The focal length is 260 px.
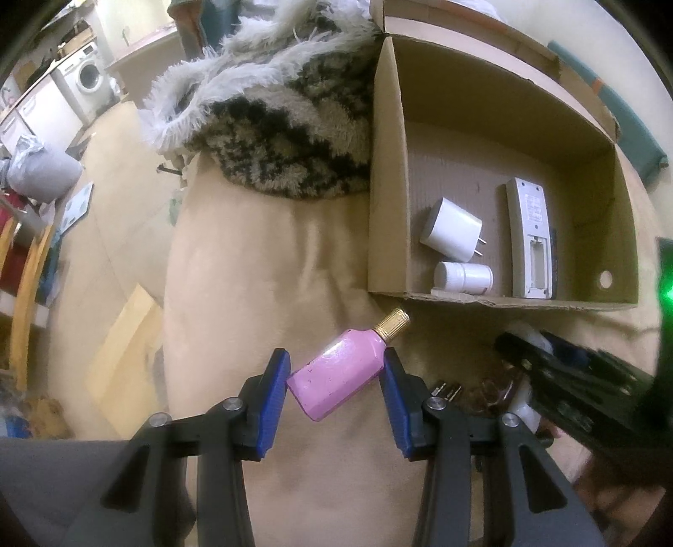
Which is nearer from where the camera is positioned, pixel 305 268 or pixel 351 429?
pixel 351 429

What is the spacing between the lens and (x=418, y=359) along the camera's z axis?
0.606 ft

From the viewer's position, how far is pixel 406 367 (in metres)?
0.183

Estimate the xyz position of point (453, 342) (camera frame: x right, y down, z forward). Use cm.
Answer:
(9.7, 4.5, 19.0)

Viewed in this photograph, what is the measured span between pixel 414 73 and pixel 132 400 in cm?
80.1

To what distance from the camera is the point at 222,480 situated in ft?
0.148

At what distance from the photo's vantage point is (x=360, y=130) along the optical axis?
0.193 m

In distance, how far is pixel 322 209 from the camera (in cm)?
22.7

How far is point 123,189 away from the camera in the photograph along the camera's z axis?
0.838m

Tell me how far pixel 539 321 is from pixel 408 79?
0.832ft

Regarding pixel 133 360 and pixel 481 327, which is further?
pixel 133 360

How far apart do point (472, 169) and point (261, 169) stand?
20.8cm

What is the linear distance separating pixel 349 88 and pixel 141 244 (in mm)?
901

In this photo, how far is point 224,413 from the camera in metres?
0.070

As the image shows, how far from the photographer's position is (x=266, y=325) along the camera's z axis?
0.627ft

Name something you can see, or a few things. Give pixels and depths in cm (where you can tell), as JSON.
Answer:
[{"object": "gold cap", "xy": [392, 325], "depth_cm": 11.0}, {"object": "shaggy black-and-white throw", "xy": [286, 126], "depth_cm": 18.4}, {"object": "cardboard box", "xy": [505, 299]}, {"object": "beige cushion", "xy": [253, 273], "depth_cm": 20.6}]

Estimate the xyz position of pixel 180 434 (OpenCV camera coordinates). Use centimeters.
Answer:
(-4.8, 4.7, 6.2)

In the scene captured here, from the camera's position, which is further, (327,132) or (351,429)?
(327,132)
